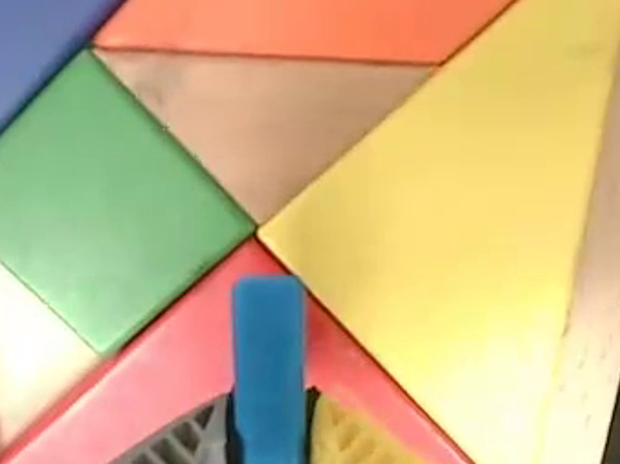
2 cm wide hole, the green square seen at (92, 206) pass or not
no

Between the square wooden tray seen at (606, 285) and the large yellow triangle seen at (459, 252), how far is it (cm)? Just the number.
2.4

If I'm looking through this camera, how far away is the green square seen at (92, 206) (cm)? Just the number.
13.4

